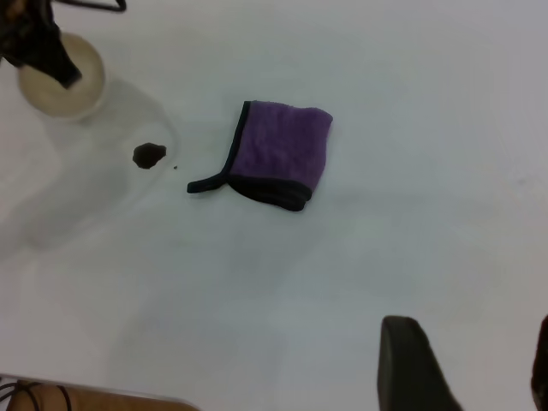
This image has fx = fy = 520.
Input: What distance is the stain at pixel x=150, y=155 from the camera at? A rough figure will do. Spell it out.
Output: Twenty-four inches.
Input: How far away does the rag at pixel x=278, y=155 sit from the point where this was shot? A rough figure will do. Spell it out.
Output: Twenty-three inches.
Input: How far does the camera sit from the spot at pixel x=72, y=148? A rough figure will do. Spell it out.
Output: Twenty-five inches.
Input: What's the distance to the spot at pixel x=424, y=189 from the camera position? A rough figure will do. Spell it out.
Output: Twenty-two inches.
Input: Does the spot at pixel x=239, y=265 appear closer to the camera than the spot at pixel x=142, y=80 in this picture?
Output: Yes.
